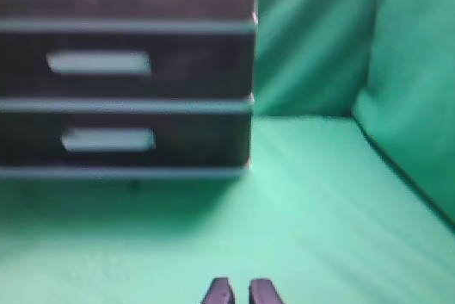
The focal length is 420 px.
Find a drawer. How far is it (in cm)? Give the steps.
Position in the image: (27, 64)
Endpoints: (109, 33), (109, 97)
Apparent span = 97 - 33 = 64 px
Actual span ≈ 7.2 cm
Depth = focal length * actual span / apparent span = 420 * 7.2 / 64 = 47.2 cm
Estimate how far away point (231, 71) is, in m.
0.49
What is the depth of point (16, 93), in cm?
48.7
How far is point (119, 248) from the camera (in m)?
0.43
